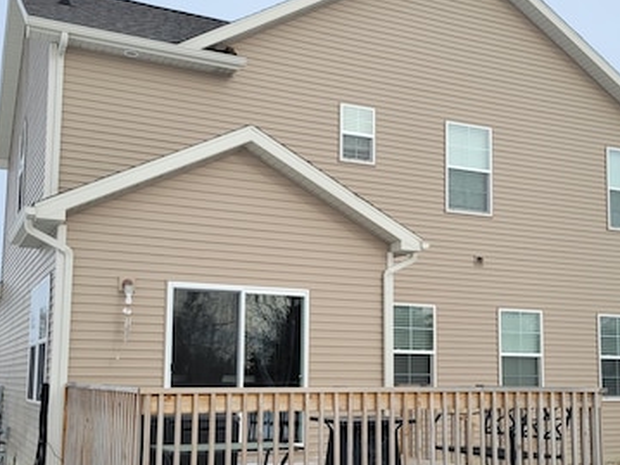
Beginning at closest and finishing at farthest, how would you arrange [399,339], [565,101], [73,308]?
[73,308] → [399,339] → [565,101]

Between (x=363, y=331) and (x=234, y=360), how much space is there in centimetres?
160

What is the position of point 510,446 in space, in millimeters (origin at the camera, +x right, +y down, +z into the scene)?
(1733, 1849, 6541)

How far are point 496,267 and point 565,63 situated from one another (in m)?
3.98

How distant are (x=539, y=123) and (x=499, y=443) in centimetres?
751

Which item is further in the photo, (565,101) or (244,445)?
(565,101)

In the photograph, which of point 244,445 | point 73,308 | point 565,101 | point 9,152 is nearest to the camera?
point 244,445

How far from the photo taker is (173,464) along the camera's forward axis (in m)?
5.54

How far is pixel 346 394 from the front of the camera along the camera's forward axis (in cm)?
594

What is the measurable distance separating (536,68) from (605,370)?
5291mm

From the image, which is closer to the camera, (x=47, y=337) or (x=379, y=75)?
(x=47, y=337)

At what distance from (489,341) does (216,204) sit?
5.60 meters

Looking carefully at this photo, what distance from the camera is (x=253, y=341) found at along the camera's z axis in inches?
338

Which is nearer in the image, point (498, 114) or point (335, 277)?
point (335, 277)

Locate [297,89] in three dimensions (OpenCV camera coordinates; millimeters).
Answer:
(-168, -2078, 11542)

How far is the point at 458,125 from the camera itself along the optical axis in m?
12.6

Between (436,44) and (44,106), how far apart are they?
6.16m

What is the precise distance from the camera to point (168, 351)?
26.9 ft

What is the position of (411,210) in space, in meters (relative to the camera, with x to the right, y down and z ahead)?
(1.57, -0.34, 11.95)

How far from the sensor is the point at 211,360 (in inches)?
332

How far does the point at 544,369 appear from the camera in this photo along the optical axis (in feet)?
40.7

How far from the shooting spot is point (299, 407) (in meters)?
5.71

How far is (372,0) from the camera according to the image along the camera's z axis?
12.4m
